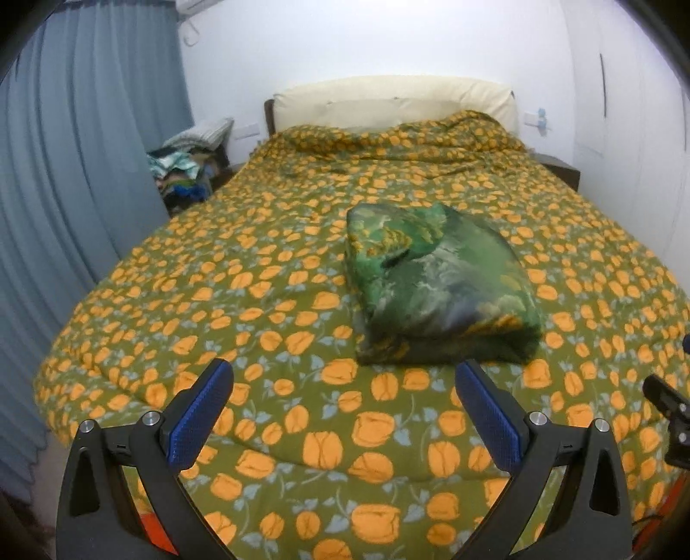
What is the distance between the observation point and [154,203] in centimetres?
140.0

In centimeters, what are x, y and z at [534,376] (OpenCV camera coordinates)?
(27.9, 12.5, 30.2)

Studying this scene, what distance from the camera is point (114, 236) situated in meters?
1.129

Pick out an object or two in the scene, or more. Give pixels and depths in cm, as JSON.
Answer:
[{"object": "bedspread", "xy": [259, 302], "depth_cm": 48.3}, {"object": "folded garment", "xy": [440, 284], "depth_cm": 30.9}]

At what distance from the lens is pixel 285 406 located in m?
0.323

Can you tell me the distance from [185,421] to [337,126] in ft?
5.842

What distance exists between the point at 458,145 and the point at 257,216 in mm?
1107

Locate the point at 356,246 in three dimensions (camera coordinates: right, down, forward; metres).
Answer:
(0.019, -0.059, 0.352)

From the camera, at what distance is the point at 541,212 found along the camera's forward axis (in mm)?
657

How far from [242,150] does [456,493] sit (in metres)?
2.337

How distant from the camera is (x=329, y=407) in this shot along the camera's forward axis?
317 mm

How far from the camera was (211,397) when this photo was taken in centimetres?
8.8

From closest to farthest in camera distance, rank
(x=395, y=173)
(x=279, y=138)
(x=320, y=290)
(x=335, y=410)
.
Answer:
(x=335, y=410) → (x=320, y=290) → (x=395, y=173) → (x=279, y=138)

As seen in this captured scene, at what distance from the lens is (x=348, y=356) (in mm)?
374

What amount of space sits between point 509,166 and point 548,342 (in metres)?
1.112

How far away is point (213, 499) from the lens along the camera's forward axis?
20.7 cm

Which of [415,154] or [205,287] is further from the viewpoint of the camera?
[415,154]

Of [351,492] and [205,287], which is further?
[205,287]
